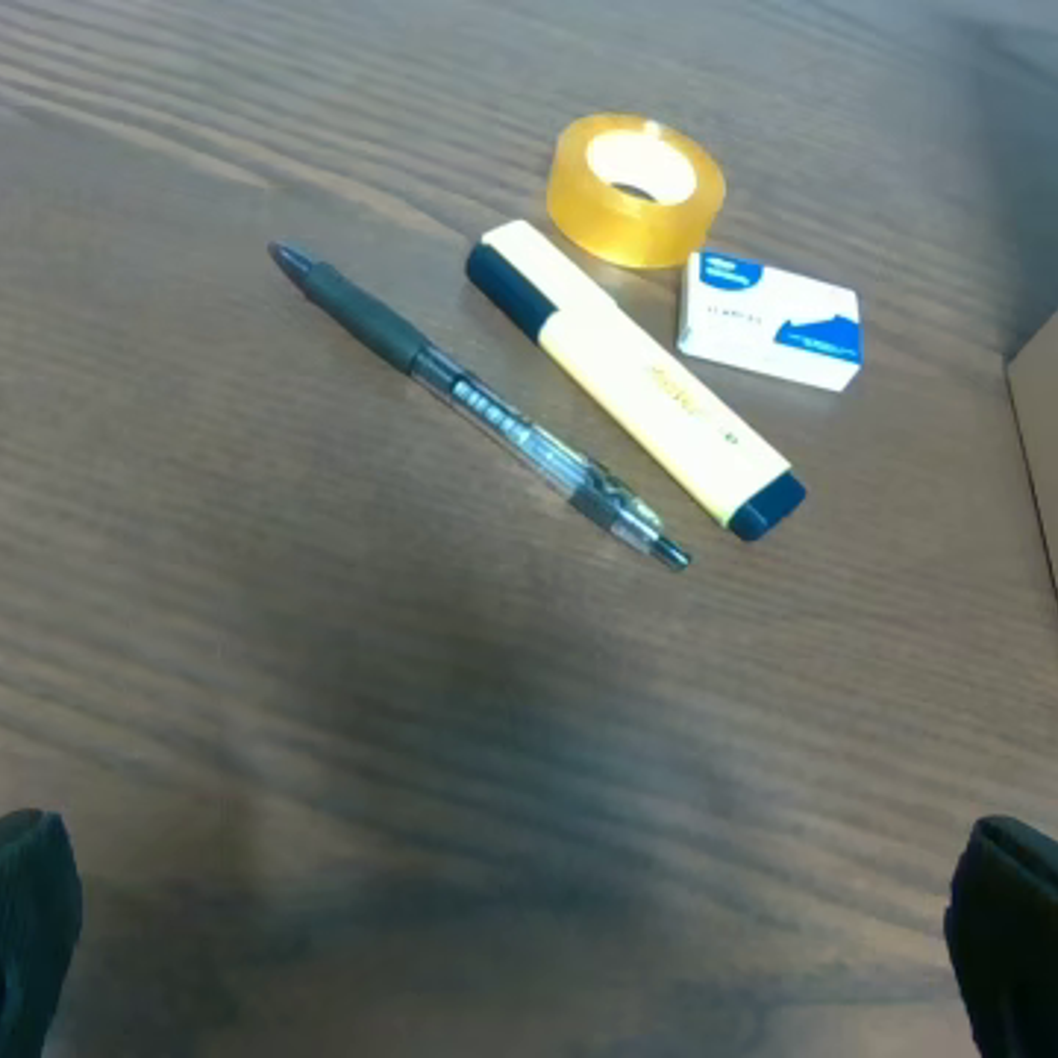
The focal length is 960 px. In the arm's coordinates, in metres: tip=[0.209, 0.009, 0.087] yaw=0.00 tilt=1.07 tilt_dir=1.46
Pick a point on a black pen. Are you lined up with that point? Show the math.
Black pen: pixel (386, 333)
Spot straight below the gripper: (388, 1011)
Gap right in the picture ≈ -0.015 m
Gap up in the picture ≈ 0.161 m
Picture right, in the arm's axes = (cos(yaw), sin(yaw)) = (cos(0.00), sin(0.00)) = (1.000, 0.000)
Picture up, in the arm's axes = (-sin(yaw), cos(yaw)) = (0.000, 1.000)
Move = gap right × picture right + gap up × picture up = -0.015 × (1.000, 0.000) + 0.161 × (0.000, 1.000) = (-0.015, 0.161) m
New position = tip + move = (0.209, 0.009) + (-0.015, 0.161) = (0.194, 0.170) m
Length of the move = √((-0.015)² + 0.161²) = 0.162 m
Lined up (within 0.02 m)? 0.162 ≥ 0.02, so no
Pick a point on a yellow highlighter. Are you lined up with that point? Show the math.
Yellow highlighter: pixel (680, 421)
Spot straight below the gripper: (388, 1011)
Gap right in the picture ≈ 0.064 m
Gap up in the picture ≈ 0.141 m
Picture right, in the arm's axes = (cos(yaw), sin(yaw)) = (cos(0.00), sin(0.00)) = (1.000, 0.000)
Picture up, in the arm's axes = (-sin(yaw), cos(yaw)) = (0.000, 1.000)
Move = gap right × picture right + gap up × picture up = 0.064 × (1.000, 0.000) + 0.141 × (0.000, 1.000) = (0.064, 0.141) m
New position = tip + move = (0.209, 0.009) + (0.064, 0.141) = (0.273, 0.150) m
Length of the move = √(0.064² + 0.141²) = 0.155 m
Lined up (within 0.02 m)? 0.155 ≥ 0.02, so no
